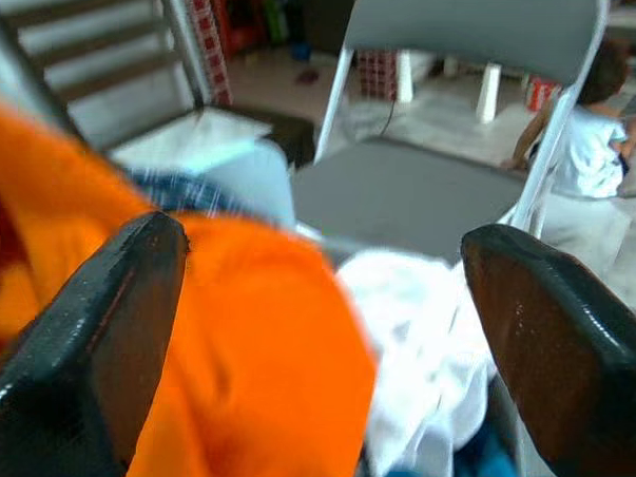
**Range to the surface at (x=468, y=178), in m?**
Depth: 0.784 m.

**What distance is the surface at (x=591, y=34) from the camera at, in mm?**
The surface at (x=591, y=34) sits about 565 mm away.

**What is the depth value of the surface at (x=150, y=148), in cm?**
96.7 cm.

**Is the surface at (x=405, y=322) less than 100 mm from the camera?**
nope

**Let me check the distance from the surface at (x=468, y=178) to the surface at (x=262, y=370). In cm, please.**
Just about 72.3 cm.

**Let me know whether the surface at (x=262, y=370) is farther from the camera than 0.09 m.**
yep

